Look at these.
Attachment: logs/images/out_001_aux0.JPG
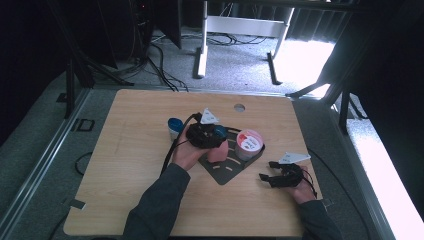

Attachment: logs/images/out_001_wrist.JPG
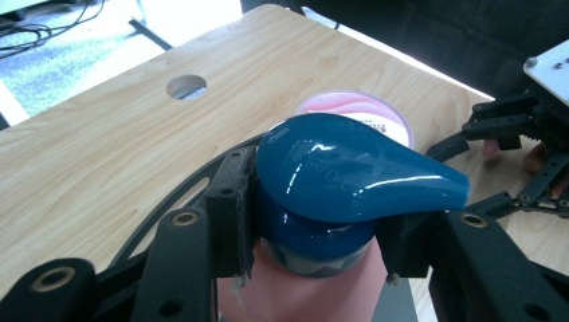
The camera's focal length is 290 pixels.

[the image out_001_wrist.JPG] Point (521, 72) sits 0.993 m from the camera.
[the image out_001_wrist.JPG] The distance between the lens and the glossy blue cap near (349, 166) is 0.077 m.
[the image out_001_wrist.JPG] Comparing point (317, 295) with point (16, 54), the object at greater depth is point (16, 54).
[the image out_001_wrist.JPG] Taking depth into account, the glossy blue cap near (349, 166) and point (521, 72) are 1.252 m apart.
